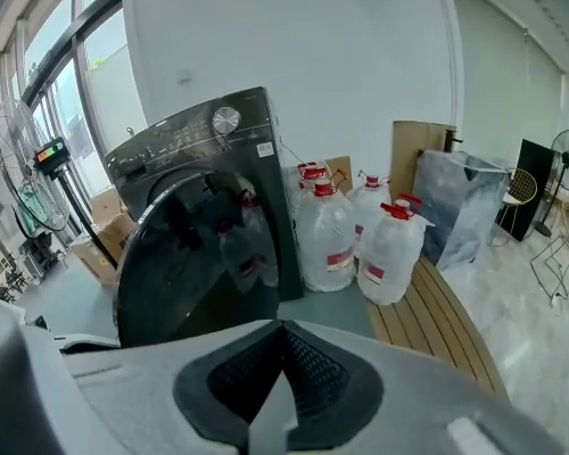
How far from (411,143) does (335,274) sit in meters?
1.133

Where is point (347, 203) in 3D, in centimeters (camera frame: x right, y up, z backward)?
(24.8, 9.8, -65.3)

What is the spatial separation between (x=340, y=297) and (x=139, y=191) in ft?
3.024

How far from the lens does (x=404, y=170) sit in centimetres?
115.2

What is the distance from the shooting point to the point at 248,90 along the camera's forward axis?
0.353 meters

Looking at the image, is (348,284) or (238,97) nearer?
(238,97)

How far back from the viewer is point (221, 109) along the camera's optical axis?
0.357 metres

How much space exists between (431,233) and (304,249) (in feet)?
3.431

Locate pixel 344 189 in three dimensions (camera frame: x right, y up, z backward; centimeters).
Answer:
(43.9, 28.4, -122.3)

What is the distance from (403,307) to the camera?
2.391 ft

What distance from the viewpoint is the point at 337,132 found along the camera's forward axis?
1.048 metres

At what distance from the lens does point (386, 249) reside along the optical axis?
24.96 inches

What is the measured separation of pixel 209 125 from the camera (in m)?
0.384

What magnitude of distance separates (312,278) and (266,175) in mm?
511

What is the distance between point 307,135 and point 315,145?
8.1 centimetres

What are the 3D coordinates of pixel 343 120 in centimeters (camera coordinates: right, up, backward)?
(37.9, 70.7, -100.3)

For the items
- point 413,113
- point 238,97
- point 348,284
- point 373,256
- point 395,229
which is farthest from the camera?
point 413,113

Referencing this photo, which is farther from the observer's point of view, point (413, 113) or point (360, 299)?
point (413, 113)

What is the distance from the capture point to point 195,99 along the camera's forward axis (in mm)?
910

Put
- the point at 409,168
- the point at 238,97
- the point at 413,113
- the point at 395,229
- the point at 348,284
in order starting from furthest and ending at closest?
the point at 409,168
the point at 413,113
the point at 348,284
the point at 395,229
the point at 238,97

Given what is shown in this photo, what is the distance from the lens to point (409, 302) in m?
0.746

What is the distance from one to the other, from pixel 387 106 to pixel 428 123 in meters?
0.364
